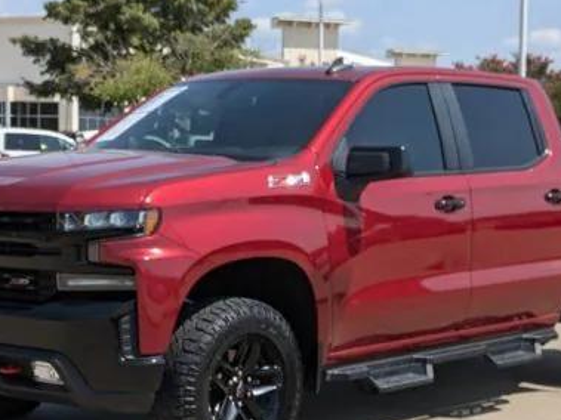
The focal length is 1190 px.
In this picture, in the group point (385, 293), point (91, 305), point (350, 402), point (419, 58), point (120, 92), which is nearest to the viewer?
point (91, 305)

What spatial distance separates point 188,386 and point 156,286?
51 cm

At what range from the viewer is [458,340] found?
6.75 metres

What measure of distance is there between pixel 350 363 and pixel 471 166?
1.42m

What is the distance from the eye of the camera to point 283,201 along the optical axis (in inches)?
223

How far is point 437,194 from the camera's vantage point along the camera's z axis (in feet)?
21.1

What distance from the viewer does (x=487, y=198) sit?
6.71 m

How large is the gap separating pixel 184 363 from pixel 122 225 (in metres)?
0.69

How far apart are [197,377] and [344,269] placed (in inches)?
39.8

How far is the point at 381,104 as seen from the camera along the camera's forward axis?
645 cm

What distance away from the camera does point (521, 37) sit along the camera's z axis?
29215mm

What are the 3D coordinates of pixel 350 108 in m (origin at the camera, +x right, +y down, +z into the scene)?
(0.36, -0.53, 6.24)

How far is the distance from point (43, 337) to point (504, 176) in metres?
3.00

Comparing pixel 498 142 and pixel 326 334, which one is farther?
pixel 498 142

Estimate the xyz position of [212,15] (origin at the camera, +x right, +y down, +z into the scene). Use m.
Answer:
(-2.67, -7.64, 47.09)

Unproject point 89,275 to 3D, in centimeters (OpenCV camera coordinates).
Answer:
(-83, 28, 515)

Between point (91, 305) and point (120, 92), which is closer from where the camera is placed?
point (91, 305)

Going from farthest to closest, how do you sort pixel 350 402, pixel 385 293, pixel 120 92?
pixel 120 92, pixel 350 402, pixel 385 293

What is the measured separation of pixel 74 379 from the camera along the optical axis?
16.8 ft

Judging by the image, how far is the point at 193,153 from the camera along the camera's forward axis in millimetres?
6170

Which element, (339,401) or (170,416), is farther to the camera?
(339,401)

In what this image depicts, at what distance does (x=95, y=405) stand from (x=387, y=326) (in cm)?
175

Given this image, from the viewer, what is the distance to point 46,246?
17.0 feet
